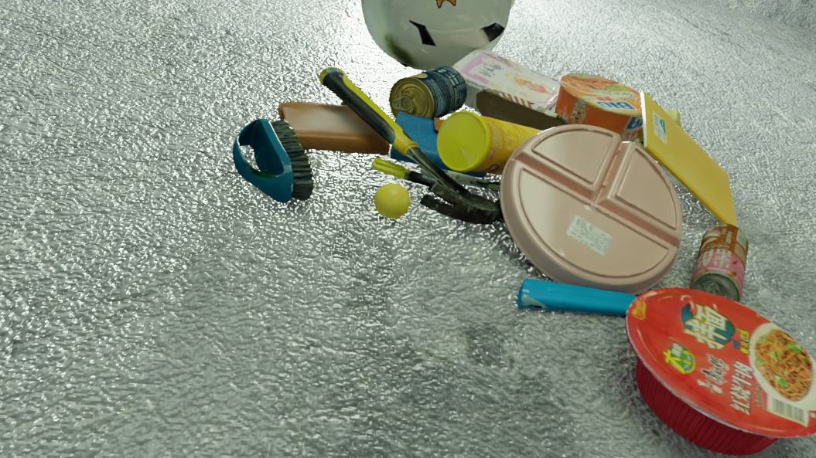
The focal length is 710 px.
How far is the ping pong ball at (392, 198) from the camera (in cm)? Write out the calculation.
Edge pixels: (373, 200), (410, 200)
Actual span across the line of sight ≈ 4.1 cm
Apparent span = 410 − 373 = 37 px
Distance from the camera = focal length × actual span ÷ apparent span = 710 × 4.1 ÷ 37 = 78.7 cm
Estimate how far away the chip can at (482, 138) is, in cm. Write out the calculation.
Edge pixels: (437, 146), (540, 131)
Actual span across the line of sight ≈ 13.3 cm
Apparent span = √((540 − 437)² + (146 − 131)²) = 104 px
Distance from the camera = focal length × actual span ÷ apparent span = 710 × 13.3 ÷ 104 = 90.8 cm
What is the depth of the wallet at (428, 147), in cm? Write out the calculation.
Edge pixels: (389, 151), (485, 174)
Actual span across the line of sight ≈ 13.5 cm
Apparent span = √((485 − 389)² + (174 − 151)²) = 99 px
Distance from the camera = focal length × actual span ÷ apparent span = 710 × 13.5 ÷ 99 = 96.8 cm
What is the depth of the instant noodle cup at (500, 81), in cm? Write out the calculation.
Edge pixels: (462, 76), (559, 82)
Actual span across the line of sight ≈ 15.8 cm
Apparent span = √((559 − 462)² + (82 − 76)²) = 97 px
Distance from the camera = focal length × actual span ÷ apparent span = 710 × 15.8 ÷ 97 = 115.6 cm
